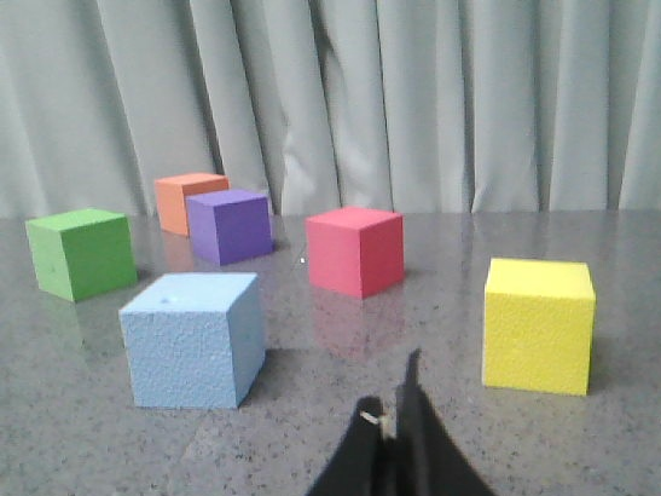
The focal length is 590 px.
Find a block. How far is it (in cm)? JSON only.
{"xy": [540, 301], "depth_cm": 33.0}
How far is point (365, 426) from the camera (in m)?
0.098
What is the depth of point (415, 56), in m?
0.717
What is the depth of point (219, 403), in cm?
34.1
